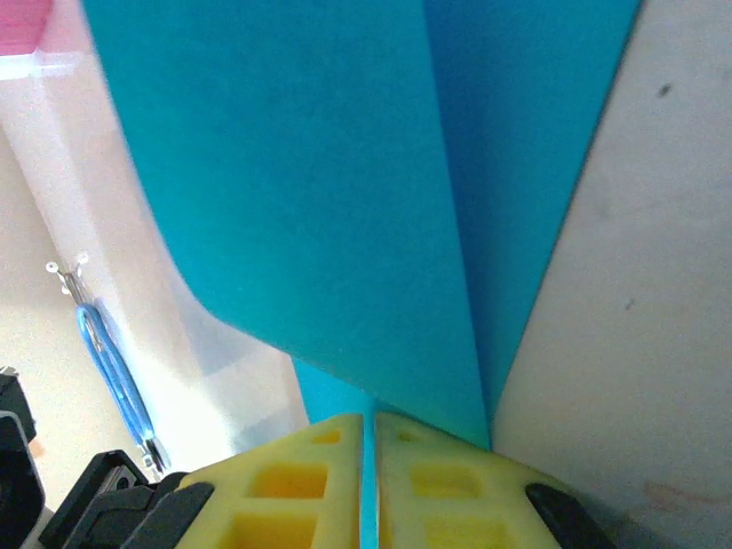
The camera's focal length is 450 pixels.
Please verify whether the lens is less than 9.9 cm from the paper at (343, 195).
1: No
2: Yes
2
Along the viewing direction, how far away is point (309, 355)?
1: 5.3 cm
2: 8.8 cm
2
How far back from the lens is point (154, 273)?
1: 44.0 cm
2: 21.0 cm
2
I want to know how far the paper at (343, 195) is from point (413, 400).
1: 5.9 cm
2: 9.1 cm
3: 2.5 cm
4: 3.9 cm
4
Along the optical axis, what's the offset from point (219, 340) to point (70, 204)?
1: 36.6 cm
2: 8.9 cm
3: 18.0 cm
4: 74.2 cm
3
